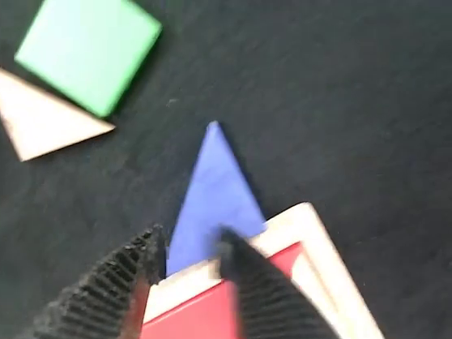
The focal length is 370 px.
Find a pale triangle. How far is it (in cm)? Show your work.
Location: (41, 122)
Edges: (18, 154), (49, 93)
Apparent span = √((49 − 18)² + (154 − 93)²) = 68 px
Actual span ≈ 2.7 cm
Distance = focal length × actual span / apparent span = 370 × 2.7 / 68 = 14.7 cm
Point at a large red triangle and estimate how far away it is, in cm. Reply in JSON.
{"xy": [196, 334], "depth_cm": 16.9}
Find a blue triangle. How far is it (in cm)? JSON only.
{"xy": [219, 199], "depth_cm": 14.8}
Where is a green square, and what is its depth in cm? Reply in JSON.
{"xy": [86, 46], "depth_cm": 12.3}
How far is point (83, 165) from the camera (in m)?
0.144
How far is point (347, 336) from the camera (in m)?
0.171
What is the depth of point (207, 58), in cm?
13.1
